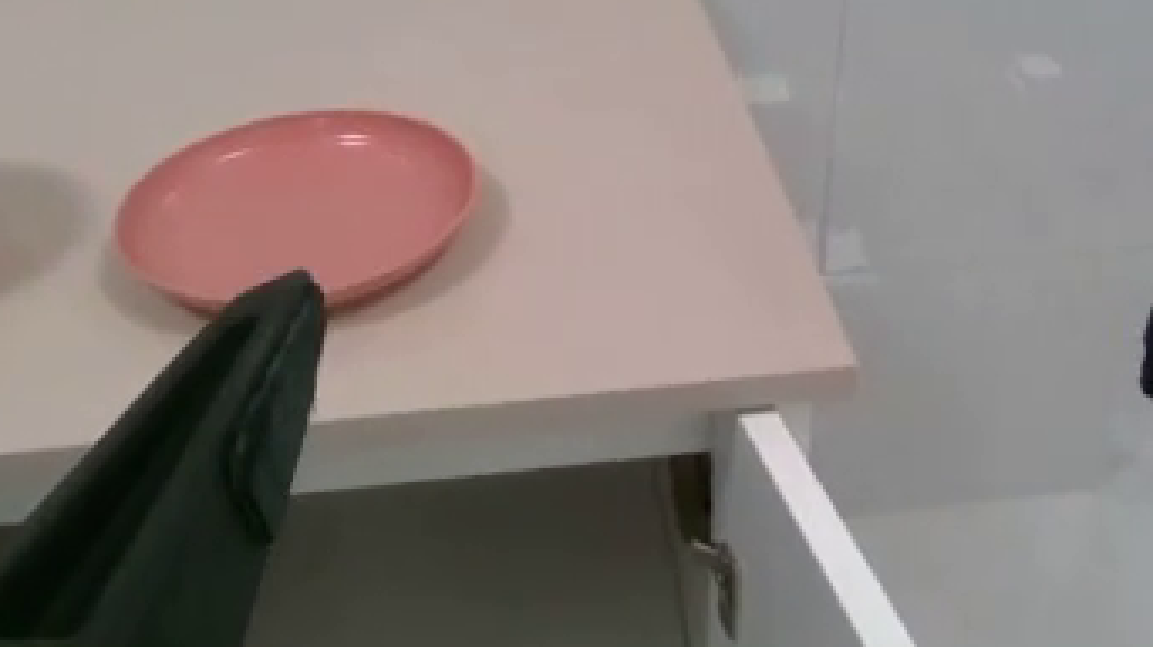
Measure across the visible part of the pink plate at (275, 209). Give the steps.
Real span ≈ 16.8 cm
Opposite edges: (118, 214), (472, 204)
Apparent span = √((472 - 118)² + (214 - 204)²) = 354 px
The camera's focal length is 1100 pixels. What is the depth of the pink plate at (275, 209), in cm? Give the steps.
Depth = focal length × real span / apparent span = 1100 × 16.8 / 354 = 52.2 cm
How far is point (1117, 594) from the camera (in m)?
1.237
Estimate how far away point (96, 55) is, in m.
0.696
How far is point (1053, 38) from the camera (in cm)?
105.4
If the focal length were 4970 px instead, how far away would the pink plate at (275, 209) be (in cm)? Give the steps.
Depth = focal length × real span / apparent span = 4970 × 16.8 / 354 = 235.9 cm
